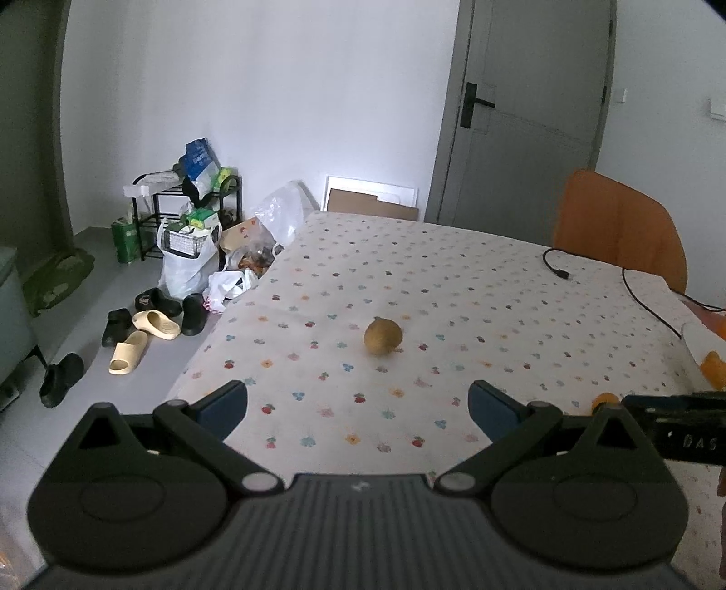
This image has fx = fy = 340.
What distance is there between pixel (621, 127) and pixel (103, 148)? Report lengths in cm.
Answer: That's roughly 299.3 cm.
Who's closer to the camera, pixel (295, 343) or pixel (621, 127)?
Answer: Pixel (295, 343) is closer to the camera.
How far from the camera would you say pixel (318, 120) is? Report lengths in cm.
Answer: 147.3 cm from the camera.
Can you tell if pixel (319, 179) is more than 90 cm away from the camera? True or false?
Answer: true
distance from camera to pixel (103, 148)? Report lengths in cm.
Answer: 153.9 cm.
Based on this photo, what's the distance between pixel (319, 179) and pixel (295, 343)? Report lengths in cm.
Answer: Around 155.1 cm.
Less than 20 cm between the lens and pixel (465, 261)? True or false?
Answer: false
